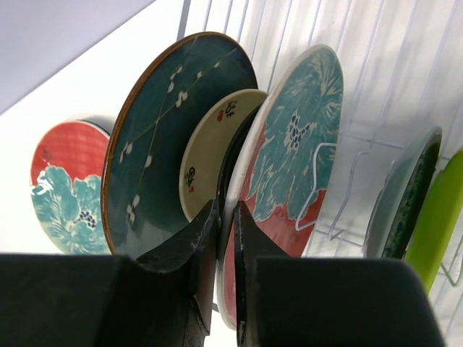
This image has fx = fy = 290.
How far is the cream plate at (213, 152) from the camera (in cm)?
25.5
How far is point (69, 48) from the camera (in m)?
0.425
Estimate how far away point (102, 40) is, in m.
0.431
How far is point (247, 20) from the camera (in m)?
0.345
